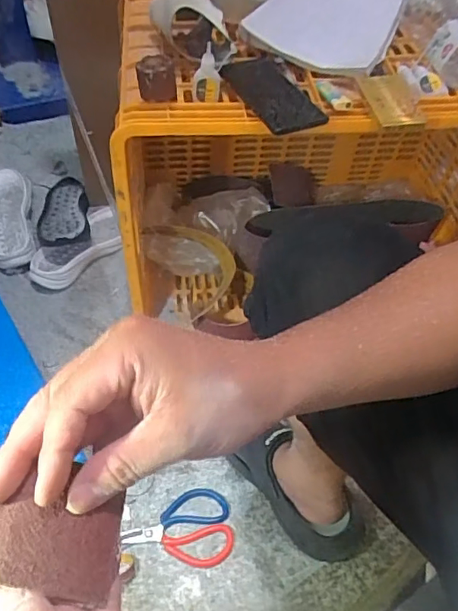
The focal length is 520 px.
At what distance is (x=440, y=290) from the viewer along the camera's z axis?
1.091ft

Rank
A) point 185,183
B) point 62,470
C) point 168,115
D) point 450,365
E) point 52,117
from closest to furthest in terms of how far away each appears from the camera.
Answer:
point 62,470 < point 450,365 < point 168,115 < point 185,183 < point 52,117

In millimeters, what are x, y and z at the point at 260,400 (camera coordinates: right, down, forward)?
(15, 46, 252)

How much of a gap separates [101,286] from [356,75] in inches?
24.87

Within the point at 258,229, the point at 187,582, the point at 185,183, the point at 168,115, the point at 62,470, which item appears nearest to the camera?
the point at 62,470

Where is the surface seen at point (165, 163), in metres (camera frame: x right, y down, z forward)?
(-0.139, -0.313, 1.130)

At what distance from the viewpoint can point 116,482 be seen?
0.236 meters

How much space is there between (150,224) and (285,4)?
16.66 inches

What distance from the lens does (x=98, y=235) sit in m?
1.117

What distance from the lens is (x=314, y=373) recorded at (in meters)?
0.277

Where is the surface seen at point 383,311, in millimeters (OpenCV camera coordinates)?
(93, 4, 322)

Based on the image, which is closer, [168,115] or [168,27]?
[168,115]

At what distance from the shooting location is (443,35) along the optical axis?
67.7 centimetres

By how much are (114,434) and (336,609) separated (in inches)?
24.35

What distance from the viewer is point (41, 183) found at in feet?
4.119

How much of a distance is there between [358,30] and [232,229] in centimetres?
40.0

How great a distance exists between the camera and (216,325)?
2.989ft

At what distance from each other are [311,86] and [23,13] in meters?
1.135

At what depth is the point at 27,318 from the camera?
3.288 feet

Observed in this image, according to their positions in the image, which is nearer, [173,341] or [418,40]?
[173,341]

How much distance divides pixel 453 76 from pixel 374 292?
0.493m

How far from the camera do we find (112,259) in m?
1.122

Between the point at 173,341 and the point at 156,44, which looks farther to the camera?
the point at 156,44
